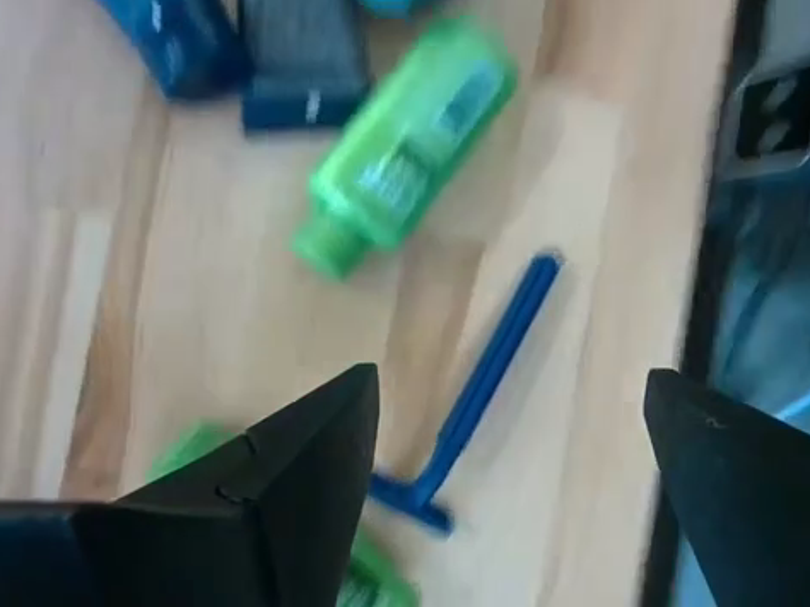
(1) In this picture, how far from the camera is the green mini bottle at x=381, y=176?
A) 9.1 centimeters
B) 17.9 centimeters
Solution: B) 17.9 centimeters
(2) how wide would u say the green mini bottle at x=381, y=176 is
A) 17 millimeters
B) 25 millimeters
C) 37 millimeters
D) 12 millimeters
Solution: C) 37 millimeters
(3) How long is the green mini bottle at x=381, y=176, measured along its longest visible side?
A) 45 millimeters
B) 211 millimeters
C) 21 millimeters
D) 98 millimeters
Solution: D) 98 millimeters
